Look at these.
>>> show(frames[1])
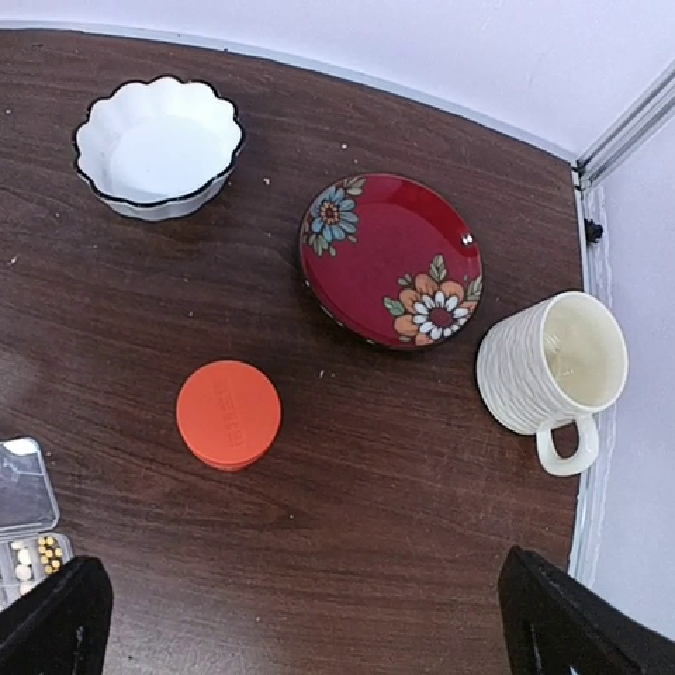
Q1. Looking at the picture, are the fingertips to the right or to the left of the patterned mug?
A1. left

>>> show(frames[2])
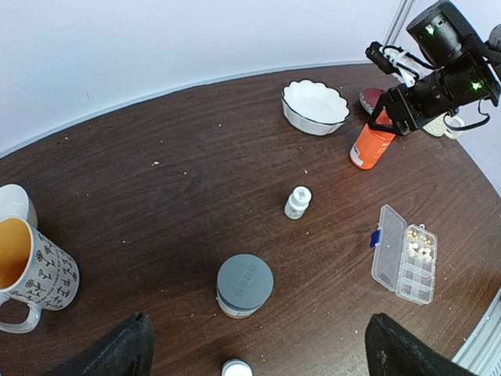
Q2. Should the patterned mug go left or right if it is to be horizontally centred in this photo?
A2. right

